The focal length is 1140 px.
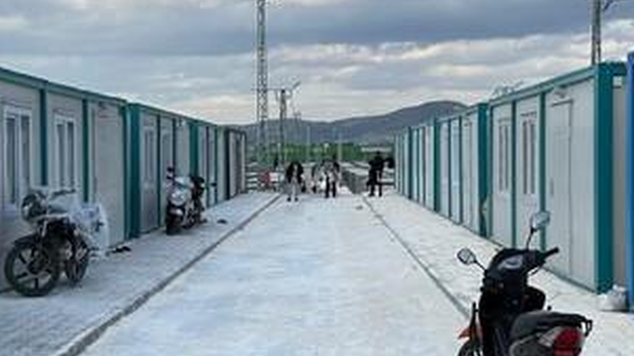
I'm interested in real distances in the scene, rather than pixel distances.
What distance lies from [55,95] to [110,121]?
150 inches

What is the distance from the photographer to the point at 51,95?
16128 millimetres

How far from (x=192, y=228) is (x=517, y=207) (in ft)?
30.9

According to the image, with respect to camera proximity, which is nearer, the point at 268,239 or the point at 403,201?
the point at 268,239

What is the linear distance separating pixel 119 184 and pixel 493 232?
7.03 m

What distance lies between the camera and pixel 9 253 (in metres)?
13.4

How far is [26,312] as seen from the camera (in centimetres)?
1214

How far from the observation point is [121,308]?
40.9ft

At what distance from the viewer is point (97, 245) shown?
1456 centimetres

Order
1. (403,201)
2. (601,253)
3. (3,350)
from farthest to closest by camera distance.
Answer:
(403,201)
(601,253)
(3,350)

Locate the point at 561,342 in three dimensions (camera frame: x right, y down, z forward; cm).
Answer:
(125, 84, 579)

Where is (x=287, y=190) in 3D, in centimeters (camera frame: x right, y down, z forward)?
(-123, 53, 4784)

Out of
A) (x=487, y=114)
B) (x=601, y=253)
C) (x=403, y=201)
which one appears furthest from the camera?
(x=403, y=201)

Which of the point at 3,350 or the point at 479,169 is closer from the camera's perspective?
the point at 3,350

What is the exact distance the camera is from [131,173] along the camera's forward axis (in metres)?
22.2

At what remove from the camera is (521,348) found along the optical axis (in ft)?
19.9

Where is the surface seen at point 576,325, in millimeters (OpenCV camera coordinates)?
(1353, 769, 5900)

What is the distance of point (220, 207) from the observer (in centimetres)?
3724

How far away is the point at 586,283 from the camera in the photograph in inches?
540

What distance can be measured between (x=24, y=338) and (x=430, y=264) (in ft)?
26.1

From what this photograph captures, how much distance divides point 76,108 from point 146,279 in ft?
11.7

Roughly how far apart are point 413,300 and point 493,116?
26.7ft

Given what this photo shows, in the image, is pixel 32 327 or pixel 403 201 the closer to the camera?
pixel 32 327
